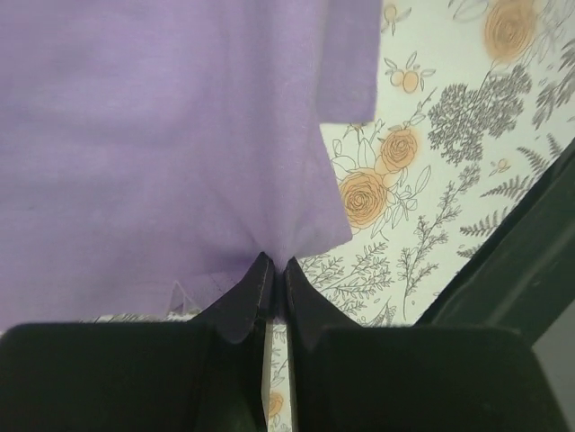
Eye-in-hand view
sensor-to-point at (403, 121) distance (inches):
9.0
further back: the point at (347, 126) or the point at (168, 226):
point at (347, 126)
Euclidean distance the point at (320, 306) to the point at (128, 148) (inches):
4.2
depth of the point at (320, 306) (inches):
3.5
